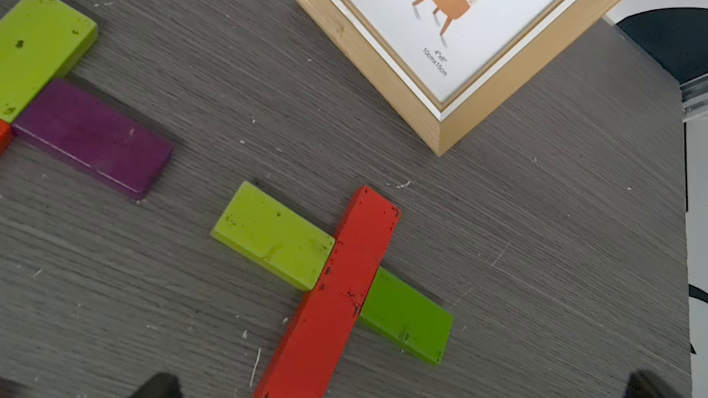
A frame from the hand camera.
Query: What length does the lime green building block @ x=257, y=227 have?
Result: 58 mm.
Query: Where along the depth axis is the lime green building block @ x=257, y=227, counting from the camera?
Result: 238 mm.
